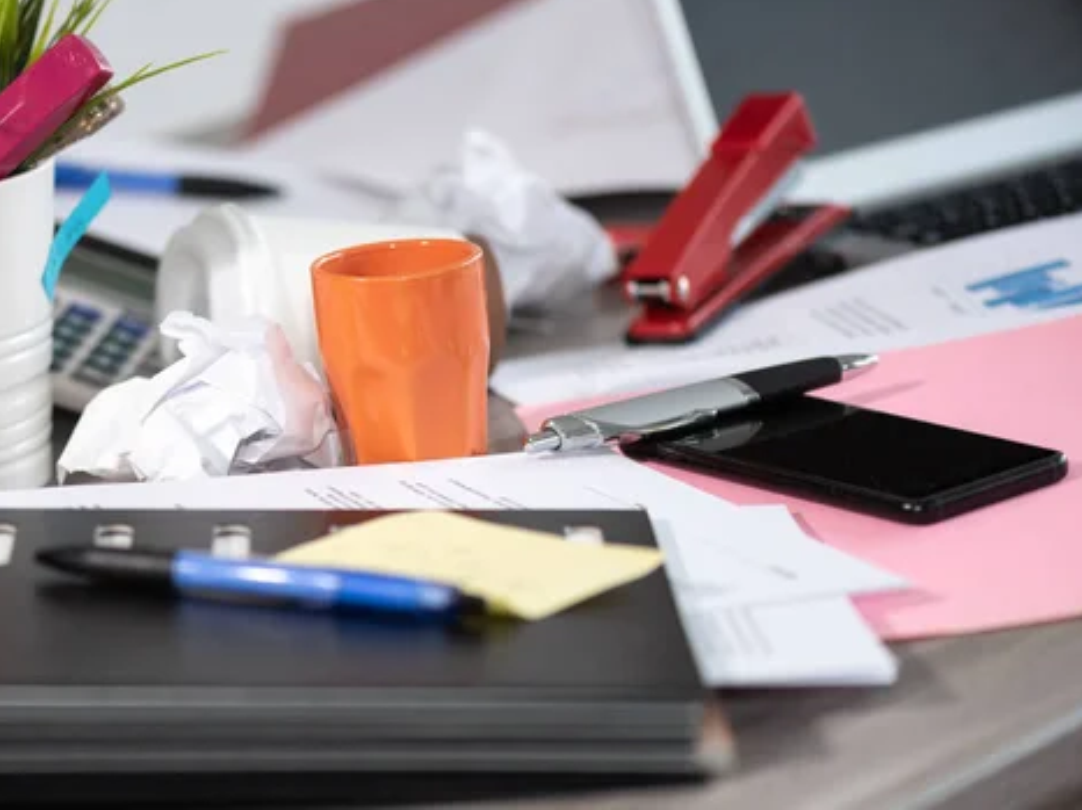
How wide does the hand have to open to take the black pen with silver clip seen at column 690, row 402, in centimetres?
Approximately 1.3 cm.

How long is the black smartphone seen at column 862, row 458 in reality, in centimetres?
Approximately 14.3 cm.

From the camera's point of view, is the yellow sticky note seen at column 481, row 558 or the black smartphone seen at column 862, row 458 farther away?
The black smartphone.

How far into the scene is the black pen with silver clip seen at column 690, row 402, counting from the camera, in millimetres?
Approximately 920 mm.

